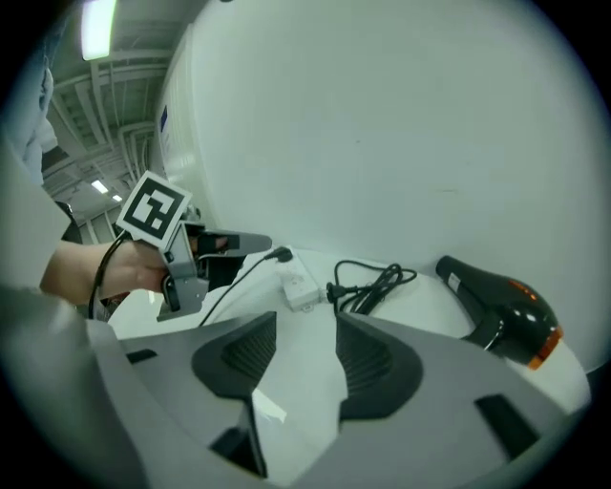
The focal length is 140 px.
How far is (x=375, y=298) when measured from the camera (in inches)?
8.51

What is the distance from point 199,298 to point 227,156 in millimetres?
453

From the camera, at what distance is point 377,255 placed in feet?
0.973

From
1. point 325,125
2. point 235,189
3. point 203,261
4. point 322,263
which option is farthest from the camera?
point 235,189

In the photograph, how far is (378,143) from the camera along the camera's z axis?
20.1 cm

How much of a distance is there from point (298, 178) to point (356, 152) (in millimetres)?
141

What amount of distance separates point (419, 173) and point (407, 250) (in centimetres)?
14.5

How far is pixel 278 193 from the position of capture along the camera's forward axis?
14.42 inches

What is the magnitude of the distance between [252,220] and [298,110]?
0.353 meters

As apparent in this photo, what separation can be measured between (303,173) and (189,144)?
2.101 feet

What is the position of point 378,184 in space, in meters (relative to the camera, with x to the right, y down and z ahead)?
(0.129, -0.105, 0.235)

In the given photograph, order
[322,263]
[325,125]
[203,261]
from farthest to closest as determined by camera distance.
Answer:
[322,263]
[325,125]
[203,261]

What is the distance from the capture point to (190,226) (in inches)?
5.65

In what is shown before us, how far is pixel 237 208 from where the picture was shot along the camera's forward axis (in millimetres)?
492

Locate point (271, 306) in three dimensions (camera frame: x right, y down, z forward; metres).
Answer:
(-0.071, 0.128, 0.275)

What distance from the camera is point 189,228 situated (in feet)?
0.472

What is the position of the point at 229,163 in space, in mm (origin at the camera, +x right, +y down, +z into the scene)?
(-255, -262, 409)

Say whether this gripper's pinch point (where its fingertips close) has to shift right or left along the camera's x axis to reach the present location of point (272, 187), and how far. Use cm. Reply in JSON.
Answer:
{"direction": "left", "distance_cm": 8.5}

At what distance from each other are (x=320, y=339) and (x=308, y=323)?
36mm

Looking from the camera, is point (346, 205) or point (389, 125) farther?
point (346, 205)

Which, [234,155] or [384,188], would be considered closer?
[384,188]

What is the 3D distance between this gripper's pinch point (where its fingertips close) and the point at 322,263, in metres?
0.245

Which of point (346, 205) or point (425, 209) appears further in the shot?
point (346, 205)

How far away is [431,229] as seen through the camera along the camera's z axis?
20.9 centimetres

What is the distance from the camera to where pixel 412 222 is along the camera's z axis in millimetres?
226

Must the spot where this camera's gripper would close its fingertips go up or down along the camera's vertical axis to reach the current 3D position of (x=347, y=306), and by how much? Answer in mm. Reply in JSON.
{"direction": "down", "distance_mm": 56}

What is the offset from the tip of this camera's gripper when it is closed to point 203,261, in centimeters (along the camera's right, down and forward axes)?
(-12.3, -3.0, 5.3)
